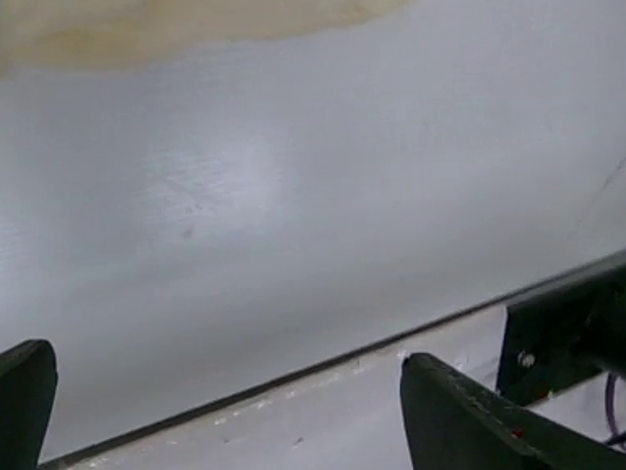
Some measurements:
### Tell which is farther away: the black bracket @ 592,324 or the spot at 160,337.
The black bracket @ 592,324

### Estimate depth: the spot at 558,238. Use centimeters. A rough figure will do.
Approx. 46 cm

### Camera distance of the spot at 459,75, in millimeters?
Approx. 363 mm

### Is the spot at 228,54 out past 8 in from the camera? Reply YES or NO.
YES

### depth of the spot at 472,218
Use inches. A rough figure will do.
Approx. 16 in

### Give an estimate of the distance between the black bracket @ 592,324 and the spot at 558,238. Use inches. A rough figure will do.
Approx. 3 in

